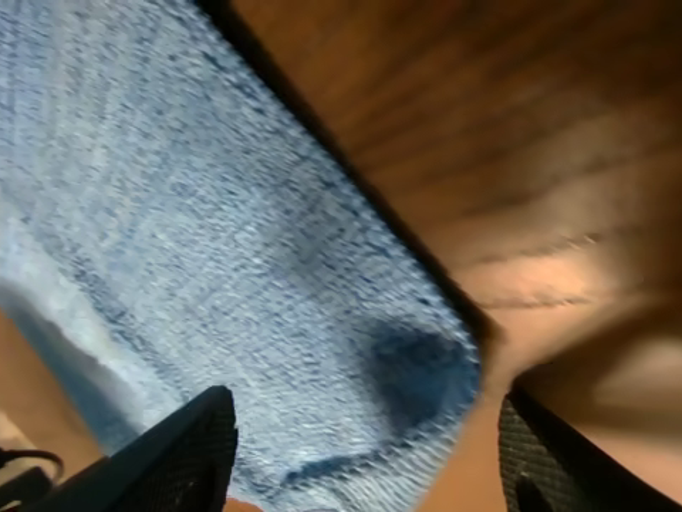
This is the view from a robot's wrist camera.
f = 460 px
true distance pixel [495, 158] to pixel [523, 216] ... 10 millimeters
true distance pixel [554, 468] to pixel [26, 252] ... 242 millimeters
true distance pixel [22, 258] to pixel [648, 265] ... 263 millimeters
pixel [523, 216] distance to camera ... 71 millimeters
pixel [26, 252] vs pixel [554, 468] depth delta ... 159 millimeters
viewer distance to pixel [648, 265] ... 63 millimeters
